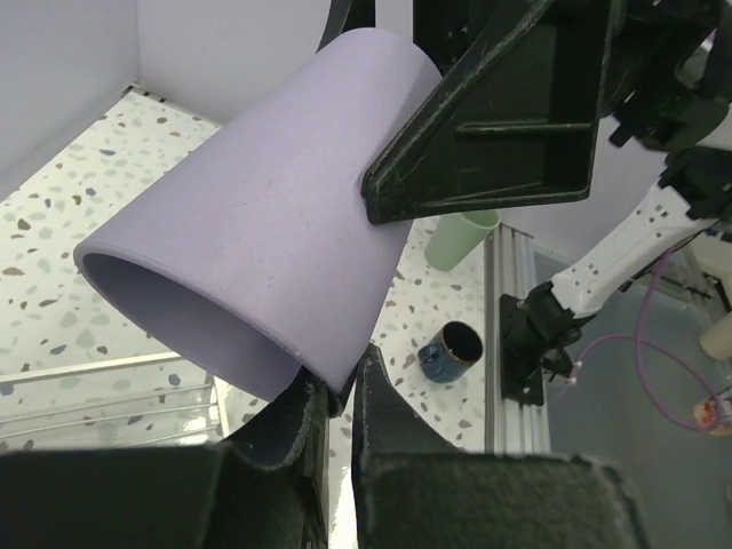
Of the mint-green cup at (x=459, y=239) and pixel (x=287, y=146), the camera is farther from the mint-green cup at (x=459, y=239).
The distance from the camera to the lavender cup at (x=264, y=229) is 10.6 cm.
The camera depth at pixel (x=86, y=47) is 65.3 cm.
